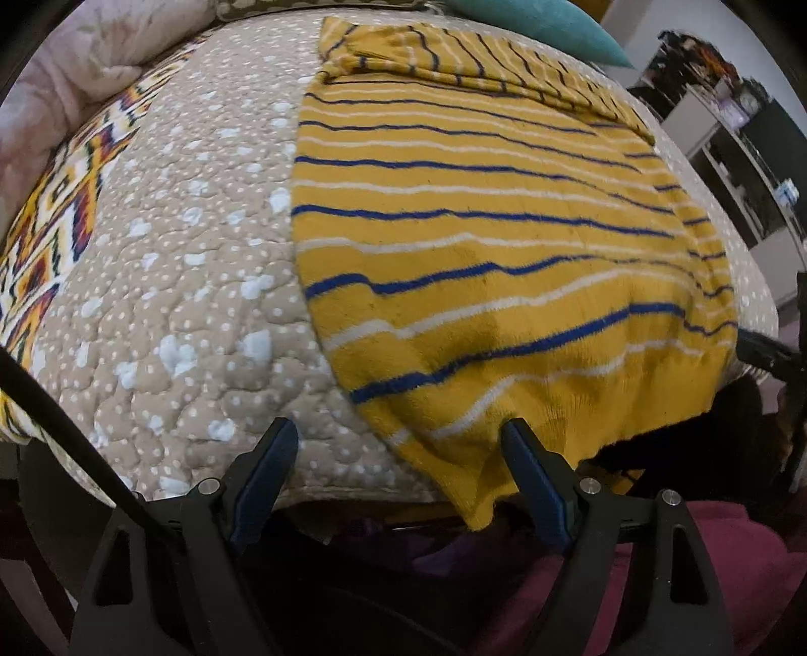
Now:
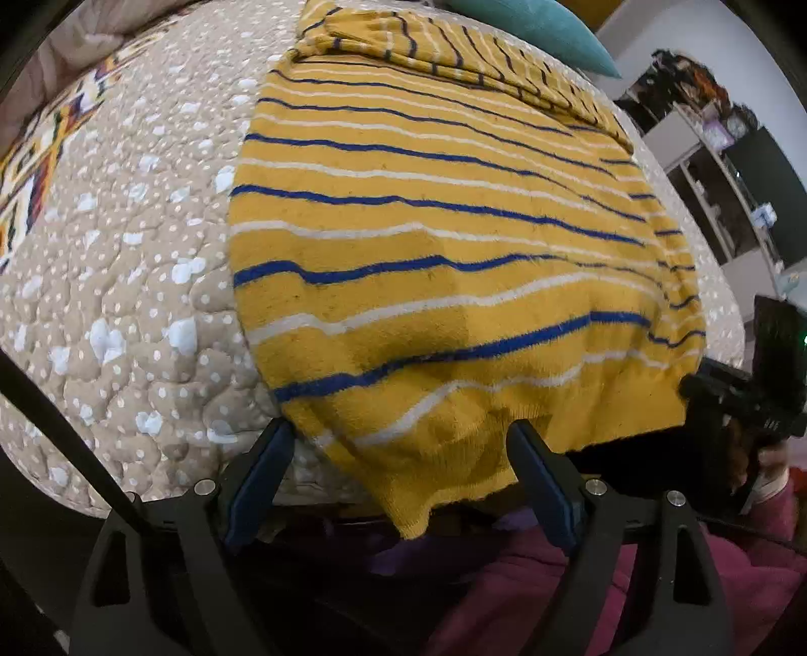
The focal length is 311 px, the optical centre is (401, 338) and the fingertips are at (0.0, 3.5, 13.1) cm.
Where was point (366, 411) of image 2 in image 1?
[438, 406]
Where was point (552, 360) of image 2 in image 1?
[599, 351]
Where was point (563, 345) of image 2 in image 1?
[607, 337]
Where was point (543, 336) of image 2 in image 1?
[589, 330]
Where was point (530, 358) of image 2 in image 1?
[579, 350]
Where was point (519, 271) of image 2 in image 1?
[562, 271]
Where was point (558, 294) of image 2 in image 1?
[599, 290]
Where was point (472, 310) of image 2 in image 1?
[525, 309]
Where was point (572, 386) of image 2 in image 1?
[618, 375]
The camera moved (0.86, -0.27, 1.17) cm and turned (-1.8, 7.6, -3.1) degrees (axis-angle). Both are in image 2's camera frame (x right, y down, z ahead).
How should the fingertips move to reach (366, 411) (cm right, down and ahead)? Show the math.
Match in image 1: (438, 406)
Lens distortion: small
Without the rotation = (438, 406) rotated by (1.8, -7.6, 3.1) degrees = (393, 396)
Shift in x = 393 − 366 = 27 px
Pixels from centre = 393 − 401 = -8 px
Depth = (focal length × move right − pixels from centre × move ahead) ÷ shift = (311 × 0.86 − (-8) × 1.17) ÷ 27 = (267.46 − (-9.36)) ÷ 27 = 276.82 ÷ 27 = 10.3 cm
Right of the camera = (x − centre x) × depth ÷ focal length = (366 − 401) × 10.3 ÷ 311 = -1.2 cm
Down from the camera = (y − centre y) × depth ÷ focal length = (411 − 338) × 10.3 ÷ 311 = 2.4 cm
From the fingertips = (right, down, depth) − fingertips = (-1.2, 2.4, 10.3) − (0.0, 3.5, 13.1) = (-1.2, -1.1, -2.8) cm
Would the fingertips close on that exact spot? maybe
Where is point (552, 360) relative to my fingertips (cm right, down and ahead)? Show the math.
Match in image 1: (599, 351)
Lens distortion: too large to triangulate
Depth by eye ≈ 11.2 cm
Right of the camera ≈ 6.0 cm
Down from the camera ≈ 0.8 cm
From the fingertips = (right, down, depth) − fingertips = (6.0, 0.8, 11.2) − (0.0, 3.5, 13.1) = (6.0, -2.7, -1.9) cm
Would the fingertips close on that exact spot? no
